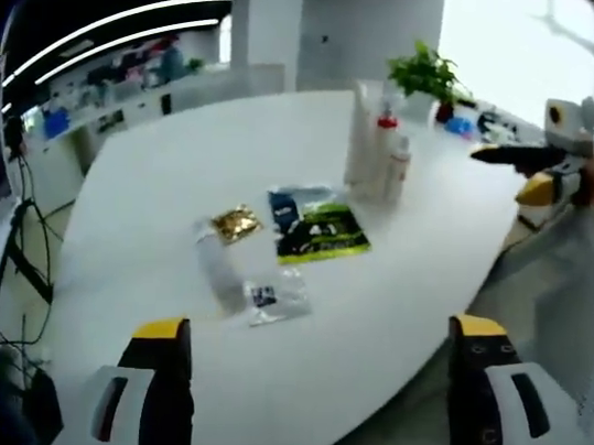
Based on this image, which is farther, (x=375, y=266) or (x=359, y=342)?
(x=375, y=266)

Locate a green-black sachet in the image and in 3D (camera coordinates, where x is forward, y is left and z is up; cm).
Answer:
(320,230), at (30.7, -3.0, -1.1)

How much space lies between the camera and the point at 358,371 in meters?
0.173

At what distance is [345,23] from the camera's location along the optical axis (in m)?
2.091

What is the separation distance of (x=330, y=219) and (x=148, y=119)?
2.190 m

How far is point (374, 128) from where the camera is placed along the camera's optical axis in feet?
0.987

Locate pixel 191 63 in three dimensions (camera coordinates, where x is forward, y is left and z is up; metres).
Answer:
(3.938, 2.432, 3.520)

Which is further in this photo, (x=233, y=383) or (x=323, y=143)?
(x=323, y=143)

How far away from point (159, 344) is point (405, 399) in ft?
0.645

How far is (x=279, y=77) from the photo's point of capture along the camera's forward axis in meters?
1.758

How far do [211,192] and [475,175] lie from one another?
0.627 meters

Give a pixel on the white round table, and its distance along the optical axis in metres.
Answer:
(158,191), 0.388 metres

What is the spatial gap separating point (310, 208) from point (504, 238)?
13.98 inches

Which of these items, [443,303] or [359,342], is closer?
[359,342]

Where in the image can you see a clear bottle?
(217, 268)

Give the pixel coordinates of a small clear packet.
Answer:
[277,297]

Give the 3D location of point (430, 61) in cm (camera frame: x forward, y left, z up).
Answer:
(74.8, -59.5, 74.1)

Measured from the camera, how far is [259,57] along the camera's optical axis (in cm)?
217.8

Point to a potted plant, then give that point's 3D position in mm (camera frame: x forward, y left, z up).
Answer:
(428, 72), at (763, -574, 676)

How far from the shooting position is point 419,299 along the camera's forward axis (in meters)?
0.228

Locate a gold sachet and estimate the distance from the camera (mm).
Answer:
[234,223], 319 mm

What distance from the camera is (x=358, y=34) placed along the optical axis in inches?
81.07

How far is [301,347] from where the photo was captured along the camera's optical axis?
0.193 meters
